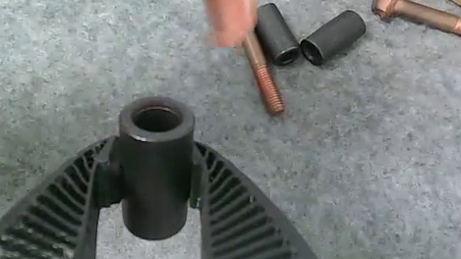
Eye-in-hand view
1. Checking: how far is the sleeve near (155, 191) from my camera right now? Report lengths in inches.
5 in
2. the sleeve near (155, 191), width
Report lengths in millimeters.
25 mm
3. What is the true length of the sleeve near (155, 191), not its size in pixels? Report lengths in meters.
0.04 m
